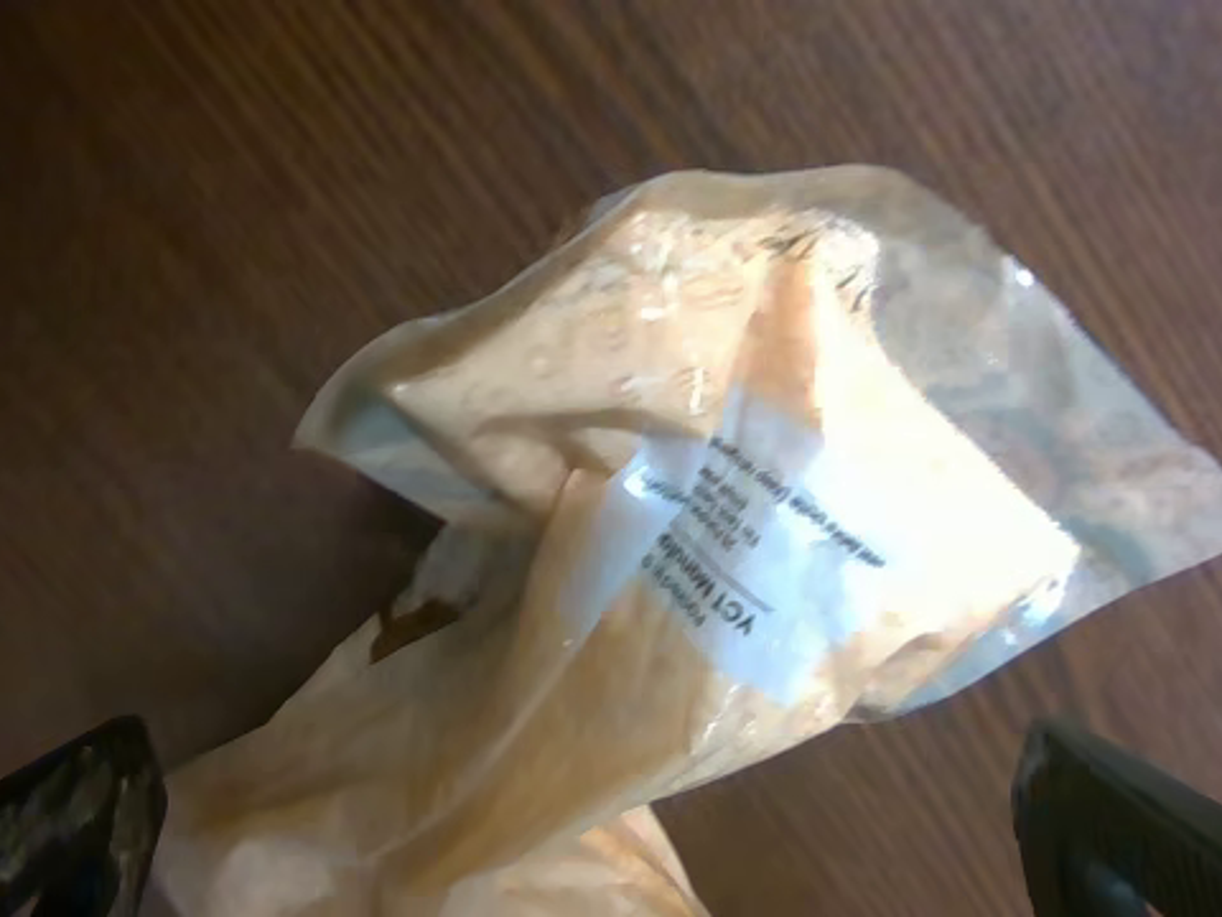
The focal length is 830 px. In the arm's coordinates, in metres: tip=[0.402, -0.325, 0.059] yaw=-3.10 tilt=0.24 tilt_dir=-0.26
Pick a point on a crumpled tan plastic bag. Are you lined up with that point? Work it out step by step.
Crumpled tan plastic bag: pixel (754, 533)
Going straight down, the gripper lands at: (631, 648)
Error right in the picture ≈ 0.016 m
Error up in the picture ≈ 0.018 m
Picture right, in the arm's axes = (cos(yaw), sin(yaw)) = (cos(-3.10), sin(-3.10)) = (-0.999, -0.042)
Picture up, in the arm's axes = (-sin(yaw), cos(yaw)) = (0.042, -0.999)
Move = error right * picture right + error up * picture up = 0.016 * (-0.999, -0.042) + 0.018 * (0.042, -0.999) = (-0.015, -0.019) m
Goal = tip + move = (0.402, -0.325) + (-0.015, -0.019) = (0.387, -0.344) m
Length of the move = sqrt((-0.015)^2 + (-0.019)^2) = 0.024 m
Lined up (within 0.02 m)? 0.024 >= 0.02, so no
